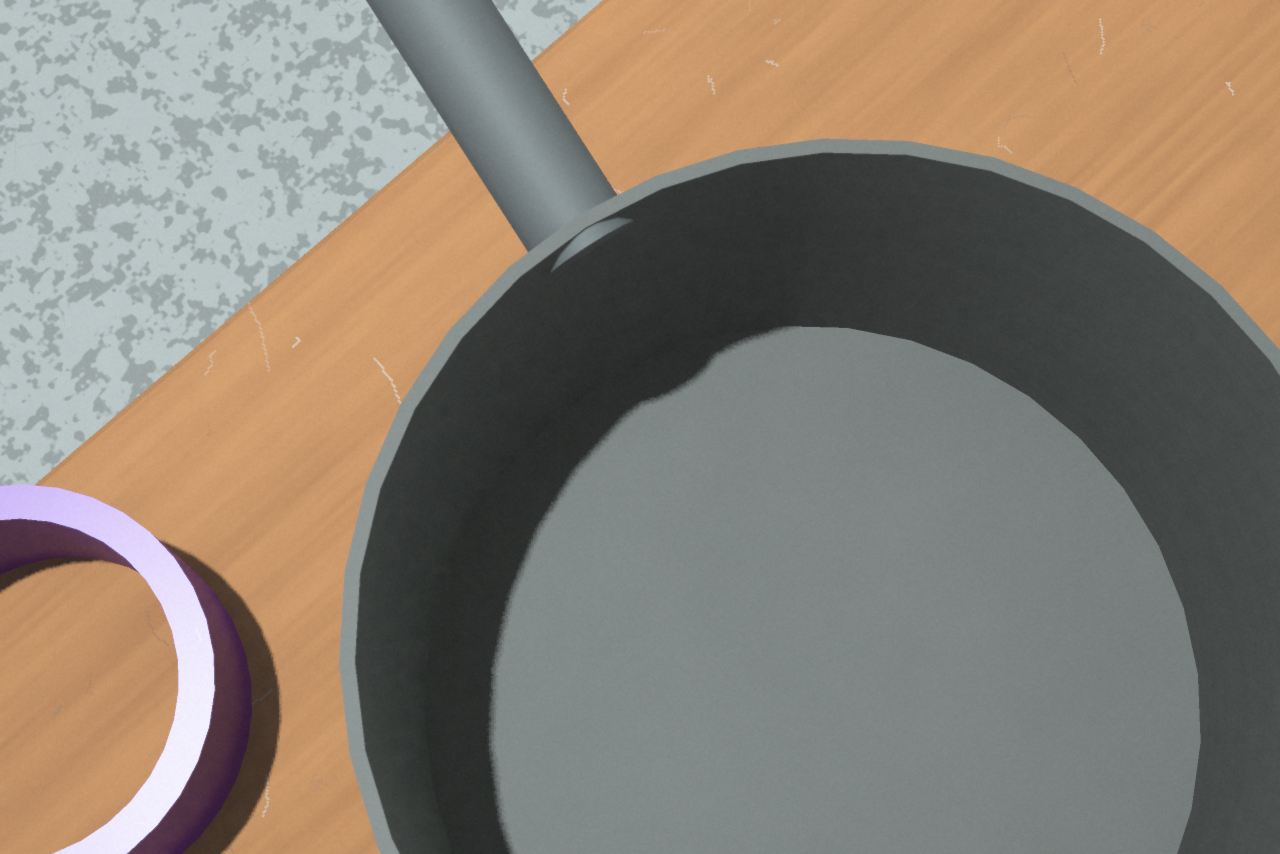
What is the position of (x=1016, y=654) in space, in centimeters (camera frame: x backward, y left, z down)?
(-50.2, -9.2, 5.5)

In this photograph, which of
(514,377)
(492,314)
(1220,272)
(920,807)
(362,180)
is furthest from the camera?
(362,180)

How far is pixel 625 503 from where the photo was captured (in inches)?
20.09

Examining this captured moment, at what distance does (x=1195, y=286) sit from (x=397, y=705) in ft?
0.620

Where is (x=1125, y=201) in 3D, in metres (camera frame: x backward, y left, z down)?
(-0.535, -0.126, -0.059)

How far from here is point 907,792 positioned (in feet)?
1.620

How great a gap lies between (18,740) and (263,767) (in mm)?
60

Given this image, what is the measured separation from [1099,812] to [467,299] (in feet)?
0.660

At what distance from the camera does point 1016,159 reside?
0.537 metres

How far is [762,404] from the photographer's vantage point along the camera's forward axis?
1.695 ft

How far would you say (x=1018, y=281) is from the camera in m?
0.461

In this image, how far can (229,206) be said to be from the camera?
1.272 metres

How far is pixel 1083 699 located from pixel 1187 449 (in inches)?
2.85

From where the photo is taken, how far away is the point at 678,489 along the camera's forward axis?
511mm

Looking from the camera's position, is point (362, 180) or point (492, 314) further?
point (362, 180)

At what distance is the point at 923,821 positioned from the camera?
1.615 ft

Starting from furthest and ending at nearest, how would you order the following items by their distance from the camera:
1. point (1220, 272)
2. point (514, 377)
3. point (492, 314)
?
point (1220, 272), point (514, 377), point (492, 314)

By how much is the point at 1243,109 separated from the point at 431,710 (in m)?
0.262

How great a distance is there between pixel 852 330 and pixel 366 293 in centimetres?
12.4

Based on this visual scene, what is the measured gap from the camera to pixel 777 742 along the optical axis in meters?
0.496

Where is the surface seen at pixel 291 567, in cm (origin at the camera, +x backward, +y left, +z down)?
(-51.0, 8.6, 3.5)

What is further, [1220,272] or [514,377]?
[1220,272]
